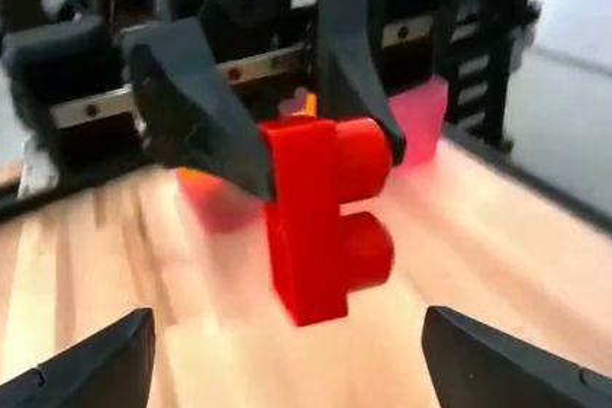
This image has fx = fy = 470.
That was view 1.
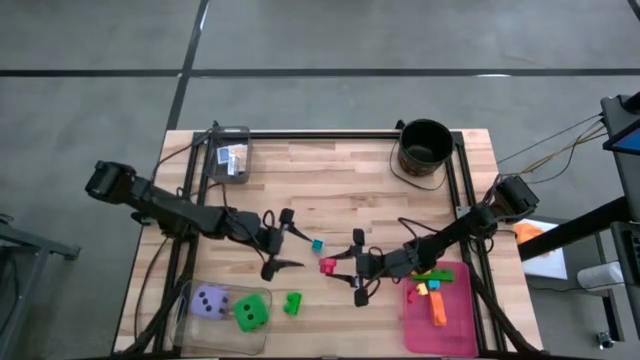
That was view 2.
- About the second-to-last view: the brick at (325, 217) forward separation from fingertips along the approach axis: 2.6 centimeters
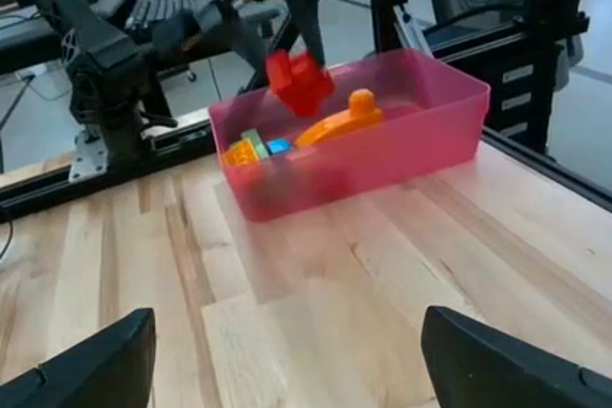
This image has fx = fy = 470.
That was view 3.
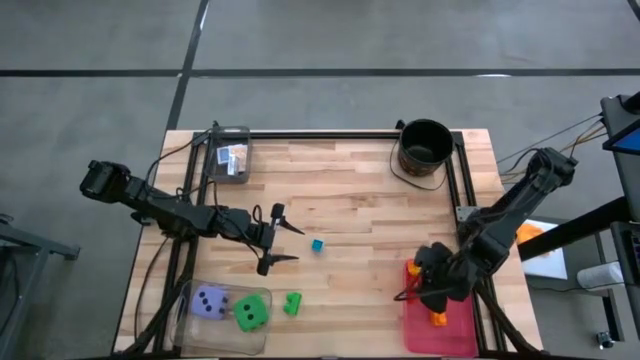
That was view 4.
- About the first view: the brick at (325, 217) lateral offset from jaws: right: 1.0 centimeters
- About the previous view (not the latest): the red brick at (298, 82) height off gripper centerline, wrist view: up: 4.9 centimeters
